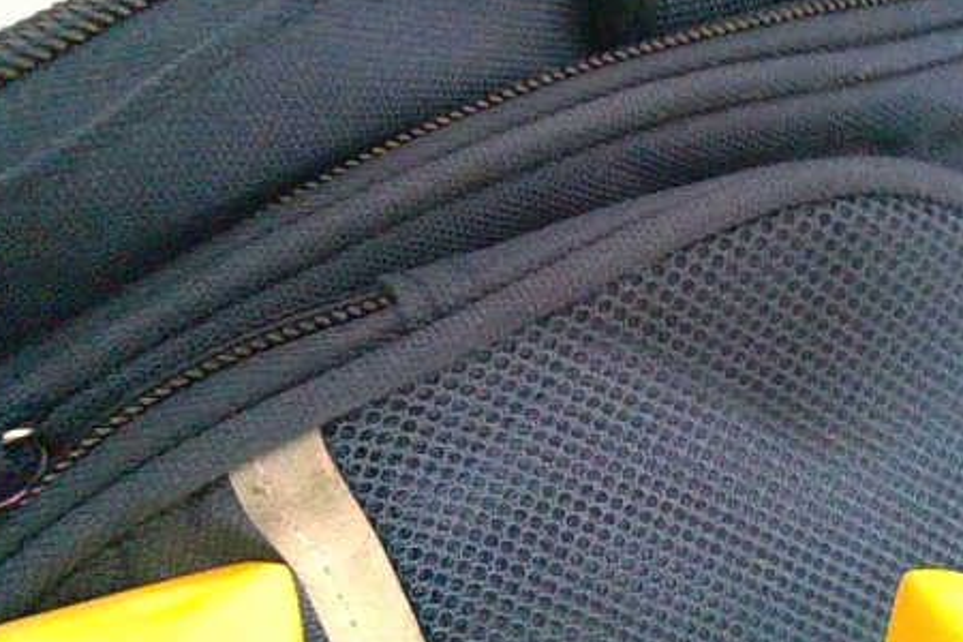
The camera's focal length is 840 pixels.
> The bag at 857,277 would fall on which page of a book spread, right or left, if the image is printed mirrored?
Left
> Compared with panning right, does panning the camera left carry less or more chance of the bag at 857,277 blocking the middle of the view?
Less
